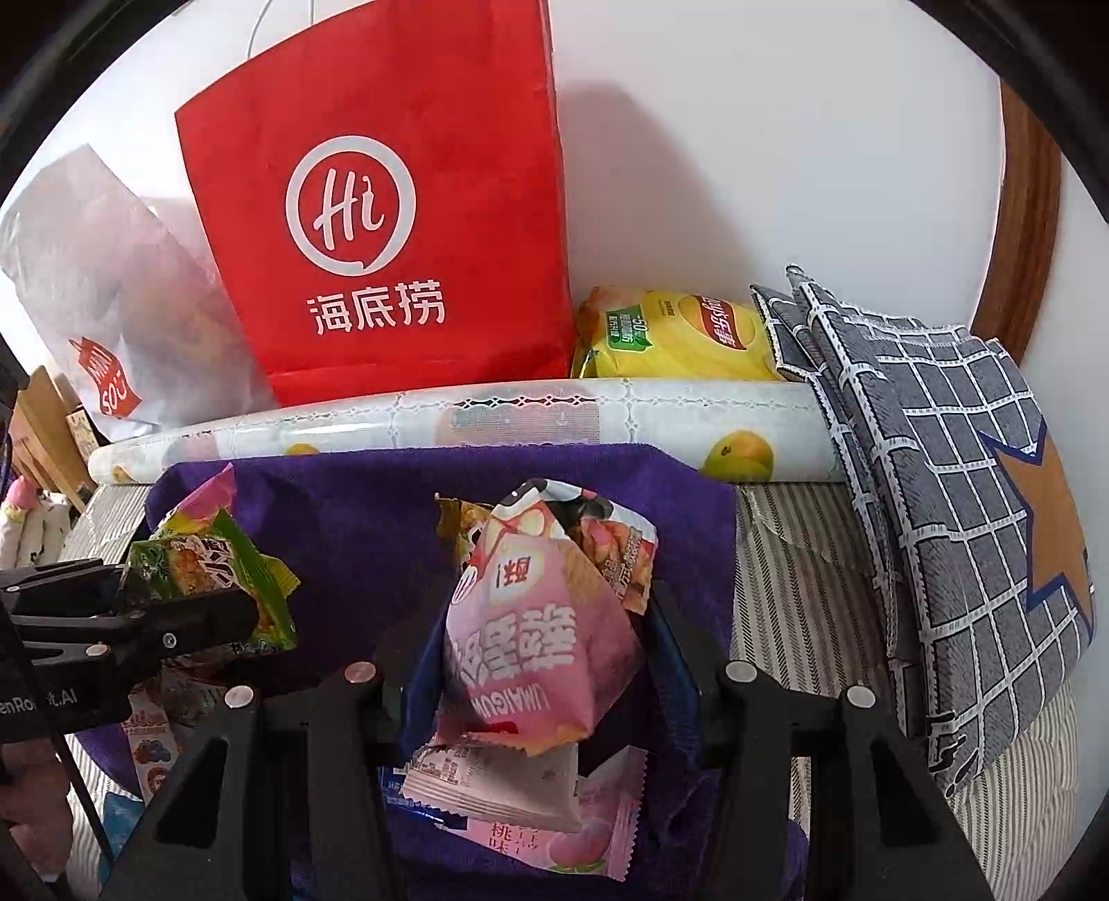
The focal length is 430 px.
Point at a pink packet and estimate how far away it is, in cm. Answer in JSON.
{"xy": [540, 649], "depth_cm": 8.0}
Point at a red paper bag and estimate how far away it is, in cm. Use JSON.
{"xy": [375, 173], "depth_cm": 16.0}
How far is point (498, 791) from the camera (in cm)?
9.6
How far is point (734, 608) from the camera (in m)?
0.183
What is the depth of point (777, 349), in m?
0.261
